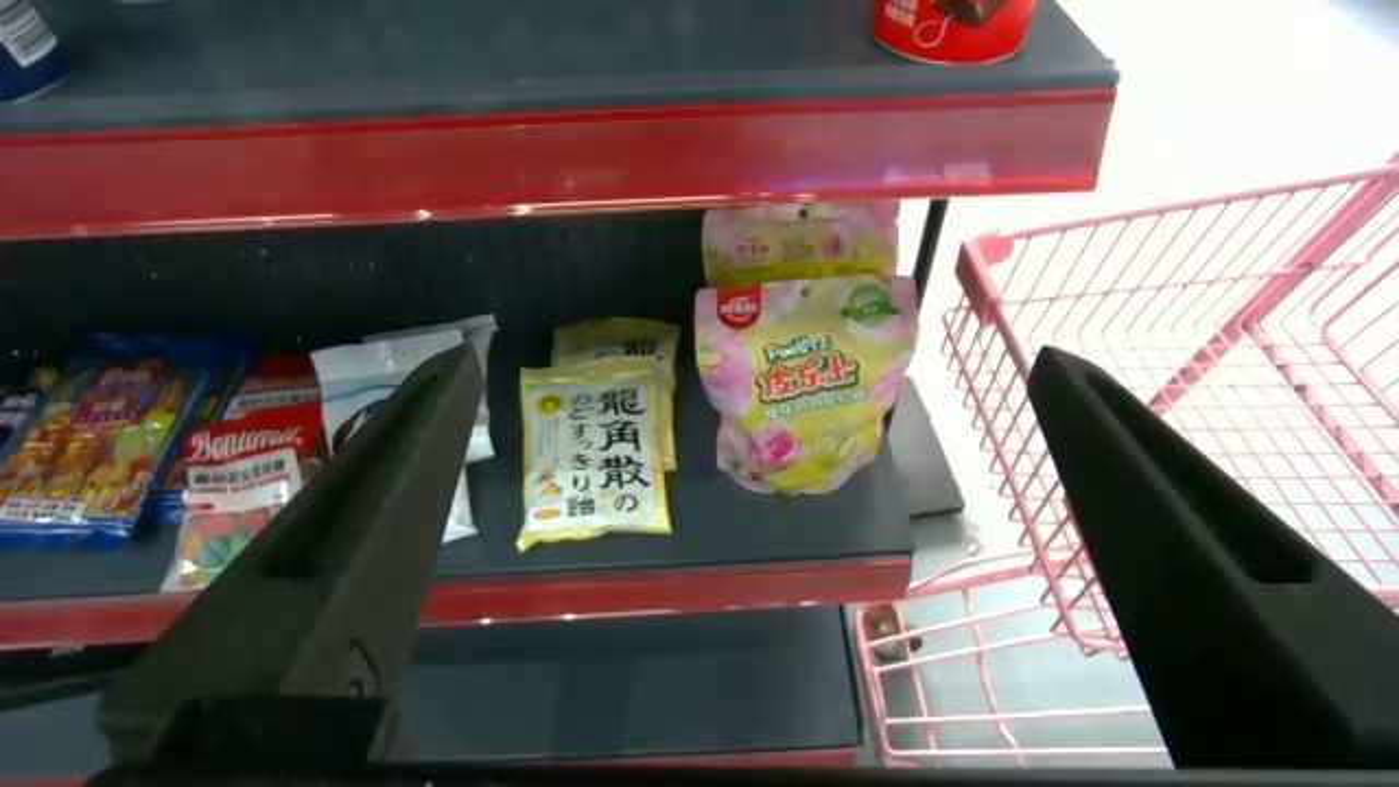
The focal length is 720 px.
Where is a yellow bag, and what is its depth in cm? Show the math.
Position in the image: (591, 403)
Edges: (523, 456), (656, 449)
Apparent size = √((656 − 523)² + (456 − 449)²) = 133 px
Actual size ≈ 12.0 cm
Distance = focal length × actual size ÷ apparent size = 720 × 12.0 ÷ 133 = 65.0 cm
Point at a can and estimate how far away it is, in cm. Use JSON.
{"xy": [934, 31], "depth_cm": 28.3}
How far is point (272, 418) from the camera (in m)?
0.662
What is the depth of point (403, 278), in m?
0.721
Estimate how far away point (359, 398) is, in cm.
66.4
